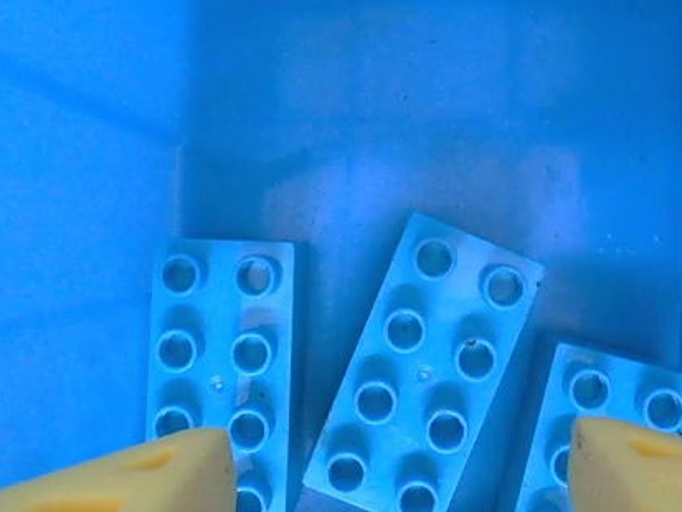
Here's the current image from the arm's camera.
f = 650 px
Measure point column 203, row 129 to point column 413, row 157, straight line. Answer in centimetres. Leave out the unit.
5.3
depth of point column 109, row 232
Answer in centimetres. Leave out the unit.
13.0
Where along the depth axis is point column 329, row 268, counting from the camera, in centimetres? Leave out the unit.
16.2
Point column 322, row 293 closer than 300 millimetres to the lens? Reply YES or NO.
YES
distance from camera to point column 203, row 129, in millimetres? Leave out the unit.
163
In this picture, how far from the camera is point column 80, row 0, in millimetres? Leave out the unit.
113
